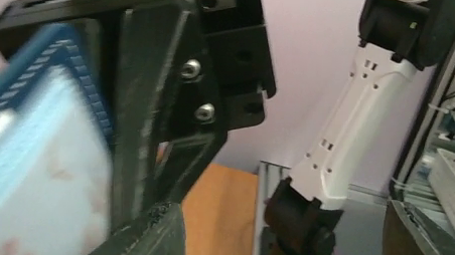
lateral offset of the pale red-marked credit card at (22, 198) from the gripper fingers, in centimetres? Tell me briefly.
Probably 4.7 centimetres left.
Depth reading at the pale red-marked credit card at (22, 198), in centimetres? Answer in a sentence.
I'd say 7.1 centimetres.
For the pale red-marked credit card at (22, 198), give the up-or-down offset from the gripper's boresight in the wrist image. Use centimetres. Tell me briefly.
Just 2.2 centimetres up.
